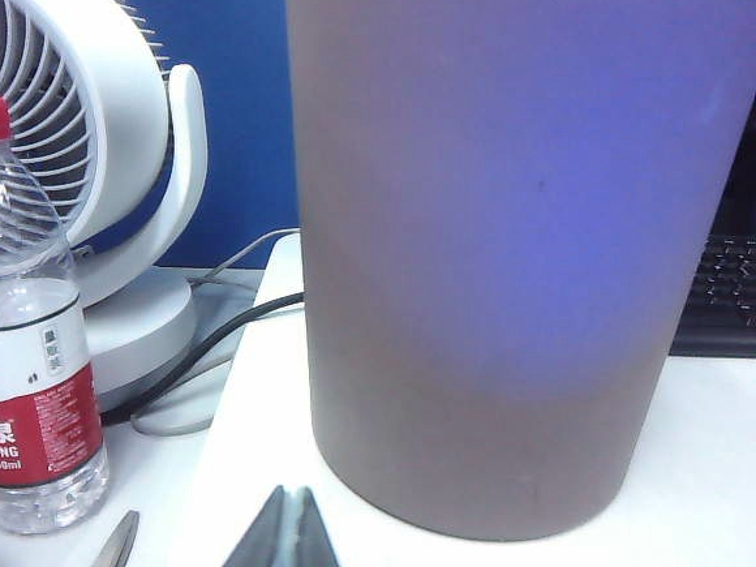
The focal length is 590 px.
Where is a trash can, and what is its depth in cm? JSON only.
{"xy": [508, 241], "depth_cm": 19.4}
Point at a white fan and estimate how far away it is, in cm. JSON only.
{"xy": [39, 149], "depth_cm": 36.0}
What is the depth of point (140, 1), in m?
0.580
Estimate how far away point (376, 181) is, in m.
0.206
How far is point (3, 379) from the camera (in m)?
0.285
